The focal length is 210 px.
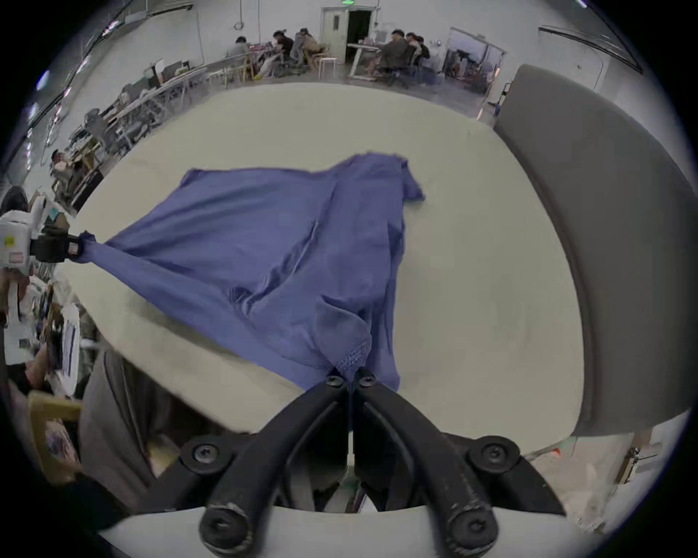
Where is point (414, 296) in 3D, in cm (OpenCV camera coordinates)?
(9.2, 2.4, 27.8)

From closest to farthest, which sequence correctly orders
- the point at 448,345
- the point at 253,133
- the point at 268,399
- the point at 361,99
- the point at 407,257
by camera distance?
the point at 268,399 → the point at 448,345 → the point at 407,257 → the point at 253,133 → the point at 361,99

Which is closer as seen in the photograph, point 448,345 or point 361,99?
point 448,345

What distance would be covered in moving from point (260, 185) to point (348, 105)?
1.956 ft

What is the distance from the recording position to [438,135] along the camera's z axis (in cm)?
55.6

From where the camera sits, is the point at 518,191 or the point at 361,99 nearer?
the point at 518,191

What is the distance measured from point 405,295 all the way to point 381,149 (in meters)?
0.39

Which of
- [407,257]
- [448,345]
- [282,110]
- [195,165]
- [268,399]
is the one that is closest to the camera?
[268,399]

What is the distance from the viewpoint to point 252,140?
453 millimetres

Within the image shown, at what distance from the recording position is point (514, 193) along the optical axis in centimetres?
45.0

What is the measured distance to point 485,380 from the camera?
22.8cm

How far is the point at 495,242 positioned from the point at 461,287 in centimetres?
15.5

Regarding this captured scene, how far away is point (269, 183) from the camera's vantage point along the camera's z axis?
34.7cm

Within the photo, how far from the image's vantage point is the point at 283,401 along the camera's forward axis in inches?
8.36

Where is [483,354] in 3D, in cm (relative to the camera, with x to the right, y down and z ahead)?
(19.5, 10.9, 24.5)

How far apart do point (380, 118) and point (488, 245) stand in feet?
1.85

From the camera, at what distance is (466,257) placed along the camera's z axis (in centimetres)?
31.9

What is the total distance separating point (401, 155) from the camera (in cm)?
44.9

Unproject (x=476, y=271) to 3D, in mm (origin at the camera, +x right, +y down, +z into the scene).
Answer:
(215, -13, 308)

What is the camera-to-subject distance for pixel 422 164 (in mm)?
440

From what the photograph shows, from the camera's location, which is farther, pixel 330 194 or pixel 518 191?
pixel 518 191

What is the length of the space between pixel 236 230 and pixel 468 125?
1.07 metres

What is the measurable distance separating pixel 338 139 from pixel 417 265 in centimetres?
40.8
